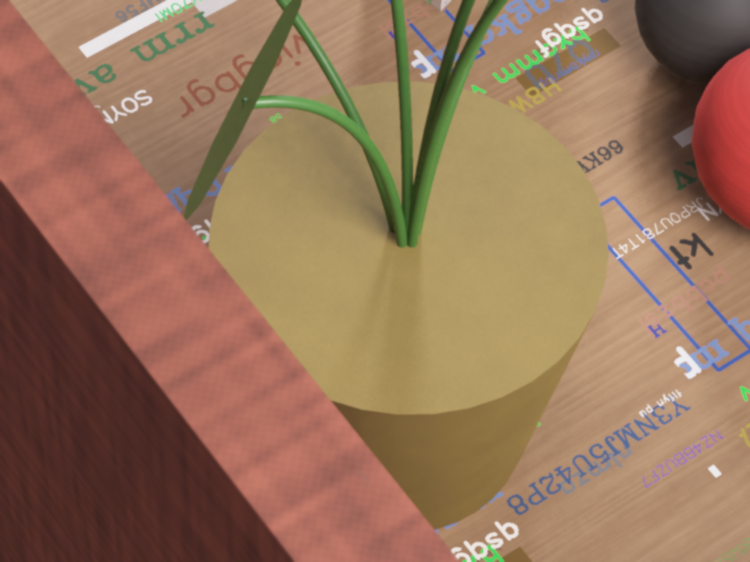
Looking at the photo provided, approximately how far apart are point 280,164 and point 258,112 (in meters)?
0.168

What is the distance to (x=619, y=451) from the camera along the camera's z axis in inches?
43.26

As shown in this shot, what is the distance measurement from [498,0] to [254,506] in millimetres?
455

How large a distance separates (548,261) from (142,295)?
1.814 feet

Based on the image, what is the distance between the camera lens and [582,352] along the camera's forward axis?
1122 mm

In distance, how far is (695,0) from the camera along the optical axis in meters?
1.143

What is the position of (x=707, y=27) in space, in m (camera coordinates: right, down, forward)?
(0.131, -0.100, 1.143)

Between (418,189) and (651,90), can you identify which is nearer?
(418,189)

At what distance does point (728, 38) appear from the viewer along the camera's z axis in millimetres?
1145

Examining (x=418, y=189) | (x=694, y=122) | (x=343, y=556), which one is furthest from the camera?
(x=694, y=122)

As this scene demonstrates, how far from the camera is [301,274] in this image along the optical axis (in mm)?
992

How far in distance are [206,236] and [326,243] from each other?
6.19 inches

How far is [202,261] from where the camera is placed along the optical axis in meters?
0.456

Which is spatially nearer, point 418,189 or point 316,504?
point 316,504

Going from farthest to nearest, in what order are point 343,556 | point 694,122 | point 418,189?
point 694,122
point 418,189
point 343,556

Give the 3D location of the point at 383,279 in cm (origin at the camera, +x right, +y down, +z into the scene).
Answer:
(0.3, -0.1, 99.1)

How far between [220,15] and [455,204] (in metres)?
0.234

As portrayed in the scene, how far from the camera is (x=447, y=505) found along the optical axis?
105.6 cm

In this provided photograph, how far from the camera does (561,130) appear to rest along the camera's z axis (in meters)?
1.179

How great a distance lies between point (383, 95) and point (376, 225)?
56mm

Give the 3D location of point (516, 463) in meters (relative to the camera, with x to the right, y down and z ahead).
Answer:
(0.053, 0.068, 1.078)

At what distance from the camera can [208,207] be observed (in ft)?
3.789
